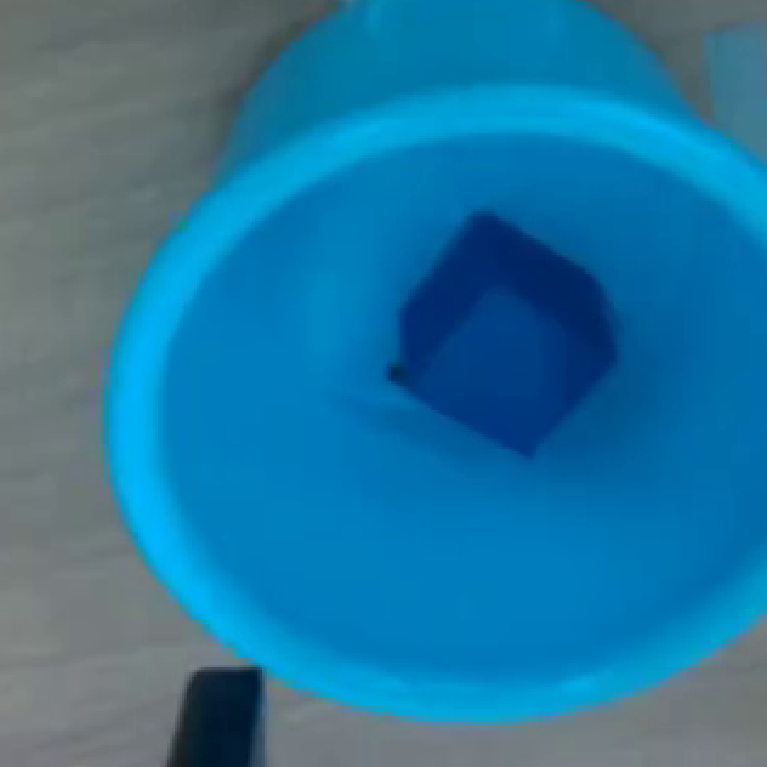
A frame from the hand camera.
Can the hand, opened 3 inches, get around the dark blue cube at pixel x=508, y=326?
yes
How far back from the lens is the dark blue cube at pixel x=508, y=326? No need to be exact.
9 inches
